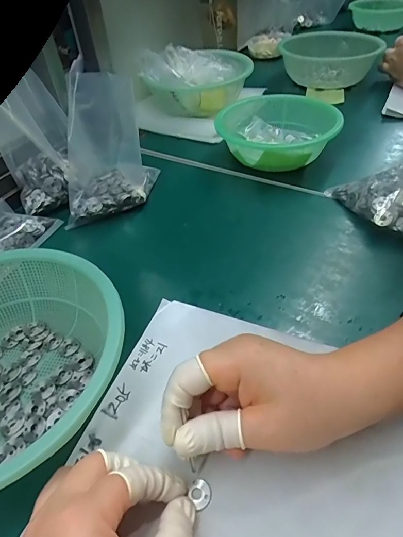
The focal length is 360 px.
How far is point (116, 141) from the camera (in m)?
0.449
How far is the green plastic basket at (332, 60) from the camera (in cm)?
72.8
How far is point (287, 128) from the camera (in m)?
0.475
